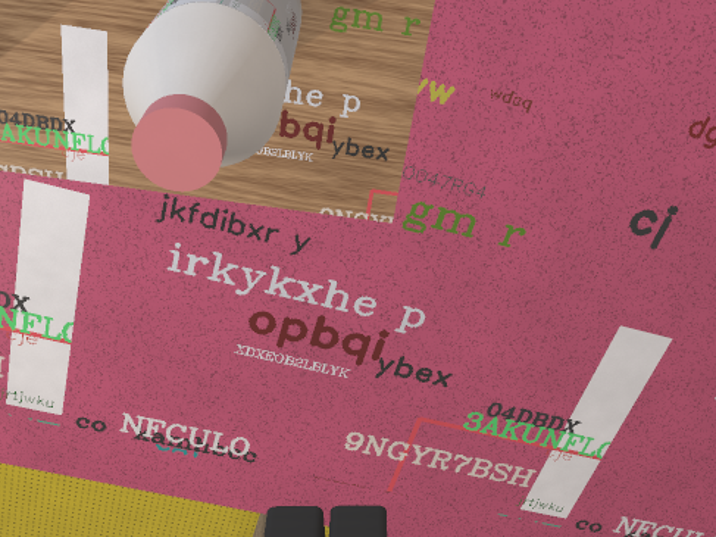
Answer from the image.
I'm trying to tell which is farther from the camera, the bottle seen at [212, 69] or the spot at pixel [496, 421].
The spot at pixel [496, 421]
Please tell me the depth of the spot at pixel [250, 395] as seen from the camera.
56.7 centimetres
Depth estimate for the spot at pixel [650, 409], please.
57.3 centimetres
